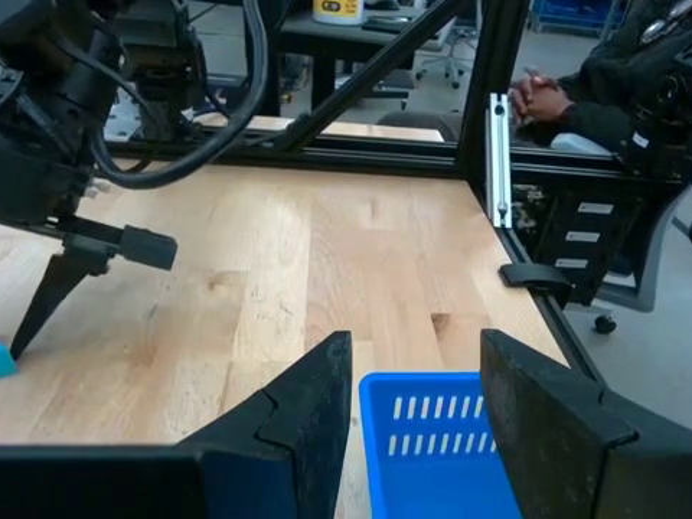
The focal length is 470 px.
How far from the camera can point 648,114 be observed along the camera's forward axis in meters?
0.546

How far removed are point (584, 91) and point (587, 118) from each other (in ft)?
0.367

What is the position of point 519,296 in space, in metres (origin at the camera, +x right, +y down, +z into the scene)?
(0.141, 0.030, 0.372)

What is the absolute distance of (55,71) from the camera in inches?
10.07

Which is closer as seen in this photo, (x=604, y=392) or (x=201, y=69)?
(x=604, y=392)

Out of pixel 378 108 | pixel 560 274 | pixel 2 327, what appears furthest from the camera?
pixel 378 108

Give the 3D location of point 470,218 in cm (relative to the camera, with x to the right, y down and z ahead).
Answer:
(12.9, -4.2, 47.6)

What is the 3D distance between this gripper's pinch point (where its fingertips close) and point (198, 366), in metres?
0.216

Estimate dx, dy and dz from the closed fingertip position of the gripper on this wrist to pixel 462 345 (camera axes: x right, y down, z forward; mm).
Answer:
(65, 40, 213)

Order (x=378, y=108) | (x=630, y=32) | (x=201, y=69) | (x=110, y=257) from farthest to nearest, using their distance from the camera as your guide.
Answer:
(x=378, y=108)
(x=630, y=32)
(x=201, y=69)
(x=110, y=257)

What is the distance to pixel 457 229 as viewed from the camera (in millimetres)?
454

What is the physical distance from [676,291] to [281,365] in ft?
6.408

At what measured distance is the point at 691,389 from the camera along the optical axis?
1.322 metres

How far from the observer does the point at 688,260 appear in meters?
1.932

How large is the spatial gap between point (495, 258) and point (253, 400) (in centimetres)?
37.6

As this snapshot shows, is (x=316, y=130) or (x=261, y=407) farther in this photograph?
(x=316, y=130)

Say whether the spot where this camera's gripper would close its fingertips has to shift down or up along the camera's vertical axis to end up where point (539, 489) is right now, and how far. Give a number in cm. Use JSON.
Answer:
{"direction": "down", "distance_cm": 1.7}

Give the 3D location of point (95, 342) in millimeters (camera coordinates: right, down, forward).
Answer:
(-158, 53, 302)

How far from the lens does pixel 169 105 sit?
512 mm

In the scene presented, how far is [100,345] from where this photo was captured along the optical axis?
0.300m

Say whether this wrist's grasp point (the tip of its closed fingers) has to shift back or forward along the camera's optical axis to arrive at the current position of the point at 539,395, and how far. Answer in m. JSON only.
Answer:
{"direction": "back", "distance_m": 0.036}

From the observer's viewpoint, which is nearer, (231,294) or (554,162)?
(231,294)

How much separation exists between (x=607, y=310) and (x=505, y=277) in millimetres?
1464

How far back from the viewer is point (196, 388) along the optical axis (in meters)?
0.277

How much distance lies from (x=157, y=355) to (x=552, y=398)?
27.4cm

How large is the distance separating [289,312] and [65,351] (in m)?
0.140

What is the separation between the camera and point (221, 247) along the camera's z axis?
1.313 feet
